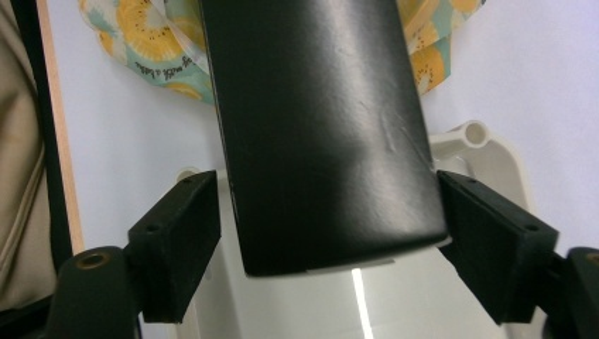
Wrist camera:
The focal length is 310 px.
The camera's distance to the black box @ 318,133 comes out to 90 millimetres.
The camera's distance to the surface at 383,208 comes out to 88 millimetres.
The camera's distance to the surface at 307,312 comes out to 191 millimetres.
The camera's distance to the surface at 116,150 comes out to 198 millimetres.
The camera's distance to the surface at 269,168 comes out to 91 millimetres.
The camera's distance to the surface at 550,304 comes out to 62 millimetres.
